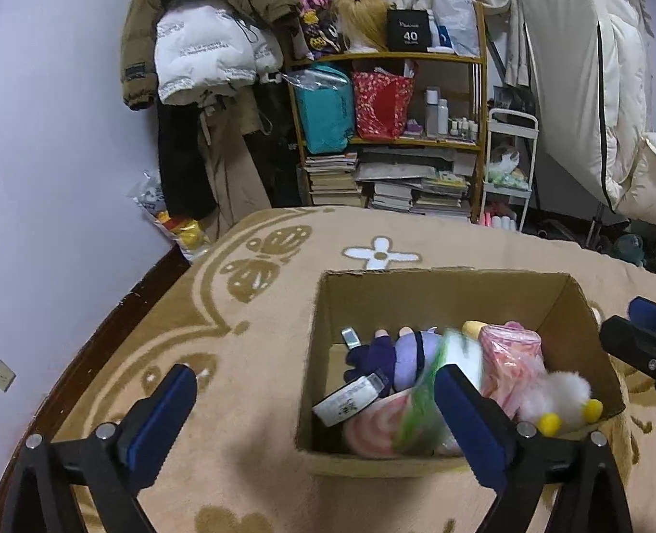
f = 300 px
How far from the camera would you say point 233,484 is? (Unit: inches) approx. 8 inches
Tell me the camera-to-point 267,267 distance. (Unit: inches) approx. 18 inches
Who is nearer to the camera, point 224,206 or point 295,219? point 295,219
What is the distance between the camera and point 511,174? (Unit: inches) approx. 36 inches
